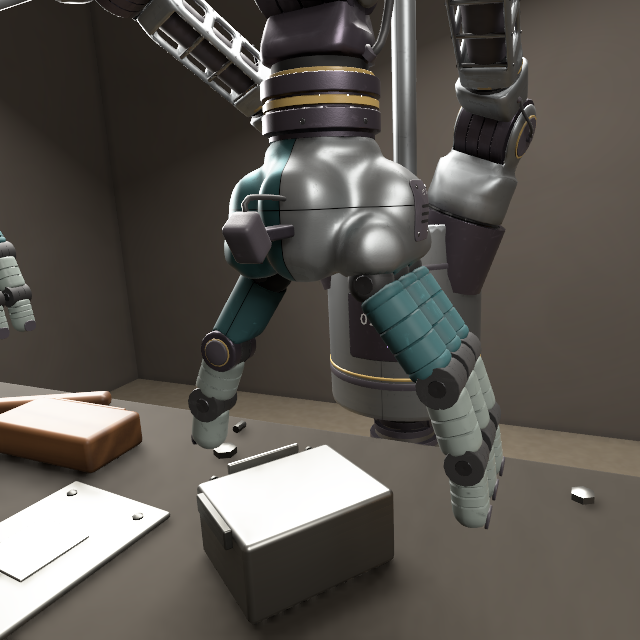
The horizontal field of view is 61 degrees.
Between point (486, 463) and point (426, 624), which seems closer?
point (486, 463)

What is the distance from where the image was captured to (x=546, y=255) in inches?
89.87

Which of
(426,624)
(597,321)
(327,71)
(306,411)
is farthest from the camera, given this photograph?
(306,411)

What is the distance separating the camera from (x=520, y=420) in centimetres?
248.9

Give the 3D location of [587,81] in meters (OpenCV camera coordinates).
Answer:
(1.018, -0.908, 2.082)

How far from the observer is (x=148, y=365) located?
3342mm

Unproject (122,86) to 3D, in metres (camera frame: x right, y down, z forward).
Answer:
(-1.064, -1.258, 2.946)

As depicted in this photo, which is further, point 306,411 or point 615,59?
point 306,411

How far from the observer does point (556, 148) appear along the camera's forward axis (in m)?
2.176

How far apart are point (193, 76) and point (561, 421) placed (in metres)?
2.415

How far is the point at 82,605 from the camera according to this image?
47.9 cm

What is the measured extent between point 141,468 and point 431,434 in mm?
771

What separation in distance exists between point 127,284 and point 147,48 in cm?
129.3

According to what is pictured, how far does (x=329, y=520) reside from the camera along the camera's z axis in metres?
0.465

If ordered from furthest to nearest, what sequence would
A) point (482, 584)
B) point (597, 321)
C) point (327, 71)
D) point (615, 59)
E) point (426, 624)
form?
1. point (597, 321)
2. point (615, 59)
3. point (482, 584)
4. point (426, 624)
5. point (327, 71)

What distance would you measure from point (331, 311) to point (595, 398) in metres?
1.636

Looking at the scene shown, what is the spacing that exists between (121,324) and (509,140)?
107.56 inches

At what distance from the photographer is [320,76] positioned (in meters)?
0.341

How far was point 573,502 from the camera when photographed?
596mm

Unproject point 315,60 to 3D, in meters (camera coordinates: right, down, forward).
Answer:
(-0.003, -0.165, 0.347)

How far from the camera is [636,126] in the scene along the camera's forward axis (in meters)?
2.052

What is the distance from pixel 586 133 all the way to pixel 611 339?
32.78 inches

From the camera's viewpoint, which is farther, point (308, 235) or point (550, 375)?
point (550, 375)
